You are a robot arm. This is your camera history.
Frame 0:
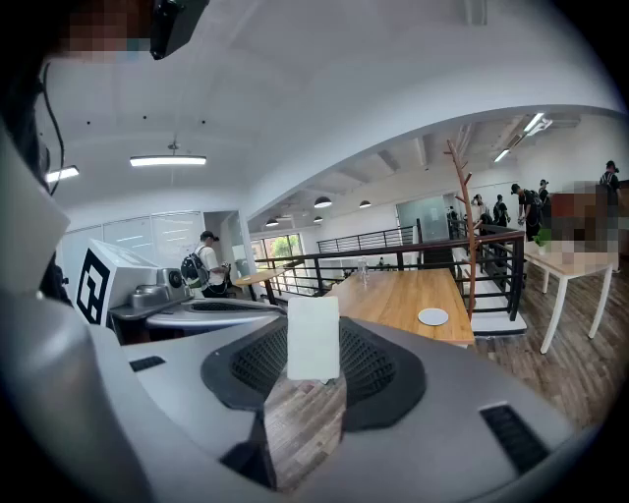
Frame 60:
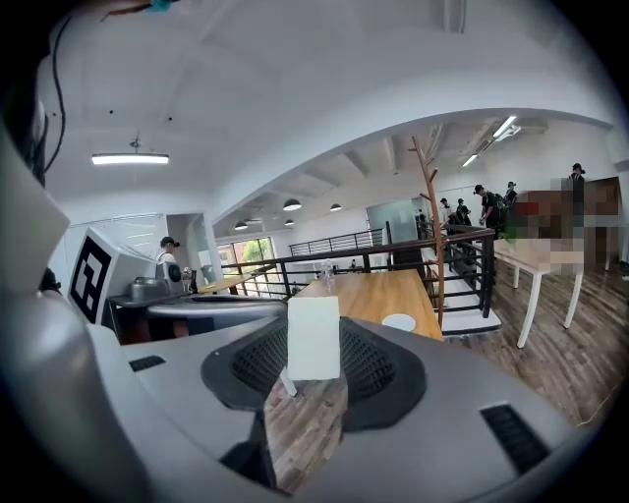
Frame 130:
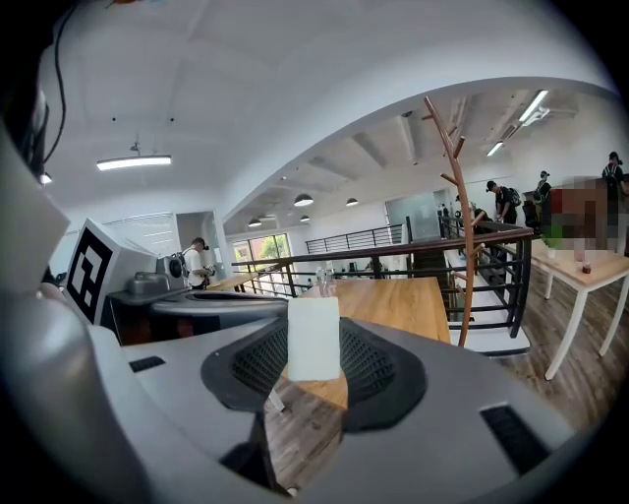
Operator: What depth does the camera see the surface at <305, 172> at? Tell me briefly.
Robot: 4.56 m.
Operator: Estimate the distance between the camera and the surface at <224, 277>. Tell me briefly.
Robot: 3.25 m.
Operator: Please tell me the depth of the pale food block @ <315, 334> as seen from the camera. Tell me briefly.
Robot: 0.10 m or so.
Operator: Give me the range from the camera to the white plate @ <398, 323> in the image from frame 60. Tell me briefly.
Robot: About 0.59 m from the camera.
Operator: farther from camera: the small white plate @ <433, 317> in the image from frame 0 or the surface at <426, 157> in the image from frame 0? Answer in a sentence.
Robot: My answer is the surface at <426, 157> in the image from frame 0.
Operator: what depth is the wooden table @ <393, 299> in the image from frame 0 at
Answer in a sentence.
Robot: That's 0.89 m.
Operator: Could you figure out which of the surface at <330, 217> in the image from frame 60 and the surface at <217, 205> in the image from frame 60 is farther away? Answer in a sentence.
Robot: It would be the surface at <330, 217> in the image from frame 60.
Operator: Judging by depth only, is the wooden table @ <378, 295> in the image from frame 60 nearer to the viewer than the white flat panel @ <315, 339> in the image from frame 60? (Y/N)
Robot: N
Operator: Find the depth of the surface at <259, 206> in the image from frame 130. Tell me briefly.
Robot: 6.16 m.
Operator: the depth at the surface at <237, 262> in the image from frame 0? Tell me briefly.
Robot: Approximately 3.91 m.
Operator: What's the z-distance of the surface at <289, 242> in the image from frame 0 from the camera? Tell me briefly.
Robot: 7.29 m, roughly.
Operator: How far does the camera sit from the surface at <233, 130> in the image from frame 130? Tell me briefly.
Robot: Somewhere near 2.16 m.
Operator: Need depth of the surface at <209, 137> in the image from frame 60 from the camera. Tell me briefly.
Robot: About 2.11 m from the camera.
